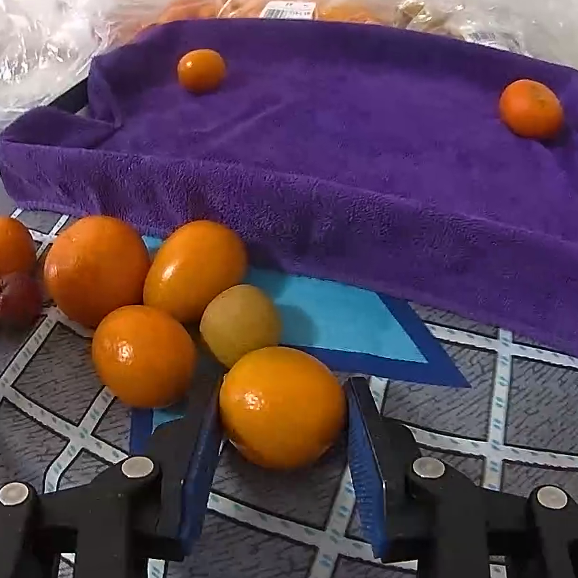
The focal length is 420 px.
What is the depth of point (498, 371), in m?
0.128
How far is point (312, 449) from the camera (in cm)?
10.0
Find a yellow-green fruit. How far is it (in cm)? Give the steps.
Location: (242, 321)
Endpoints: (203, 340), (274, 305)
Size in the image = √((274 - 203)² + (340 - 305)²) = 79 px
Actual size ≈ 2.5 cm
Depth = focal length · actual size / size in the image = 420 · 2.5 / 79 = 13.3 cm
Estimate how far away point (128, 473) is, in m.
0.072
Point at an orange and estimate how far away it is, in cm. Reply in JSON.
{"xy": [283, 403], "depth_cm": 9.9}
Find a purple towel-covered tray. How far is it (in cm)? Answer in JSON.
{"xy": [359, 155], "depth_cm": 20.2}
